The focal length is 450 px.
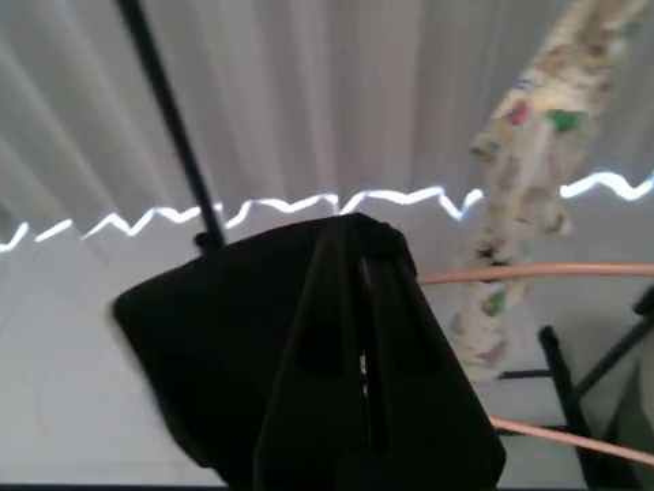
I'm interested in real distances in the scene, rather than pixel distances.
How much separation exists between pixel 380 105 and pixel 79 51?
75.2cm

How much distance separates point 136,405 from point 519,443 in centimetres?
100.4

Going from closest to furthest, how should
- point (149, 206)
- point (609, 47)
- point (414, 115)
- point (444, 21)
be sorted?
1. point (609, 47)
2. point (444, 21)
3. point (414, 115)
4. point (149, 206)

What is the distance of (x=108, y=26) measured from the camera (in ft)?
3.214

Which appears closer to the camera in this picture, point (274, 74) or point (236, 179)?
point (274, 74)

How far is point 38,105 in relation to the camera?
1.122m

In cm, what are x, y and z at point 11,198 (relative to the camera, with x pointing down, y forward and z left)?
(-15.2, 139.0, 102.4)

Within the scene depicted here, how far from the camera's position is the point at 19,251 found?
149.1 centimetres

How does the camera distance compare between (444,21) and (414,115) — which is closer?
(444,21)

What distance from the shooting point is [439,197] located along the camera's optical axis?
1507mm

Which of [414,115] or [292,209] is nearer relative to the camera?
[414,115]

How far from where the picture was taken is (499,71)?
1136mm

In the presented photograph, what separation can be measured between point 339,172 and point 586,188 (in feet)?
2.729

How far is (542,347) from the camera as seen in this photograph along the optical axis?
122.3 cm

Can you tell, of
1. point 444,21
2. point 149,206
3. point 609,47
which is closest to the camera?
point 609,47

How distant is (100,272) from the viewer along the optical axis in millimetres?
1445

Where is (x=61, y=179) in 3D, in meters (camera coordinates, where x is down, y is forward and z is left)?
(-0.204, 1.332, 0.819)

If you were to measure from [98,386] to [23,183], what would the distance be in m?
0.674

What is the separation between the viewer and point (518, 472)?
3.476ft

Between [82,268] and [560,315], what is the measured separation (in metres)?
1.507

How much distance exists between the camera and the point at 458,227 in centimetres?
148.3

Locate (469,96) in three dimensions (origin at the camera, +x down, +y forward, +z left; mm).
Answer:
(-398, 1194, -379)

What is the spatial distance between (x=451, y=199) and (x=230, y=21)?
34.81 inches
